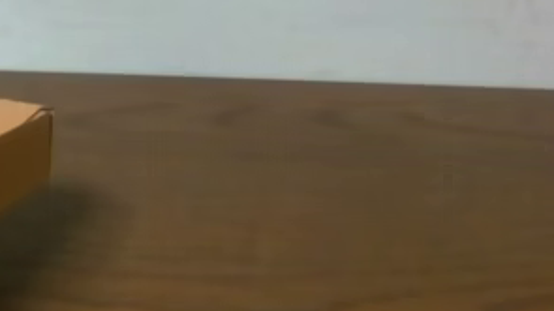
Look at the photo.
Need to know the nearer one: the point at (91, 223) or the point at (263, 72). The point at (91, 223).
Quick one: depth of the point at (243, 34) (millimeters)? About 598mm.
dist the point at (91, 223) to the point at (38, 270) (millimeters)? About 54mm.
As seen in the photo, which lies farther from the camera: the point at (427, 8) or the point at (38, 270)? The point at (427, 8).
